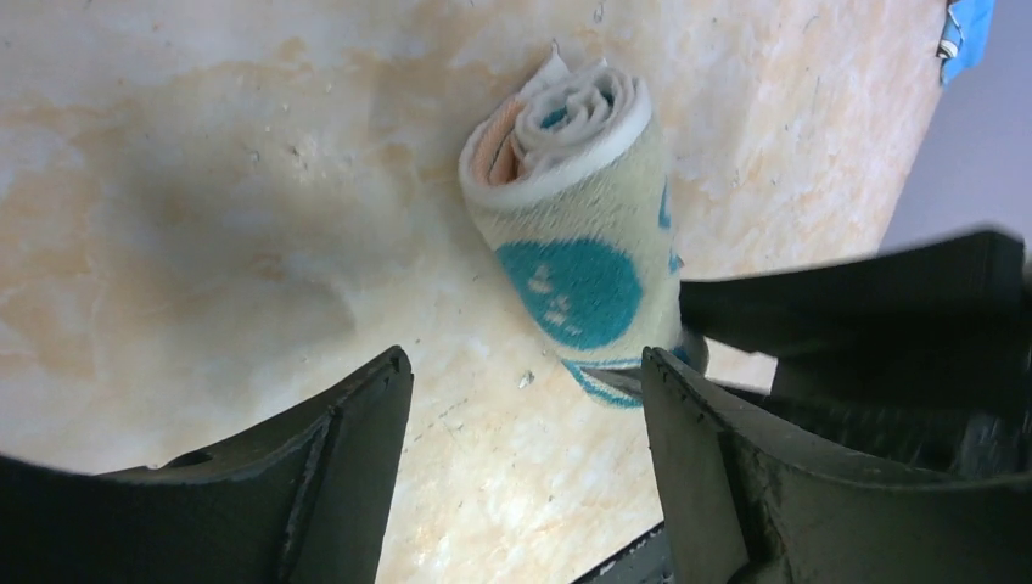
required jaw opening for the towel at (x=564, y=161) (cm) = 5.2
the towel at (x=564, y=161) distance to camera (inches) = 5.2
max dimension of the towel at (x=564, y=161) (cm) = 11.0
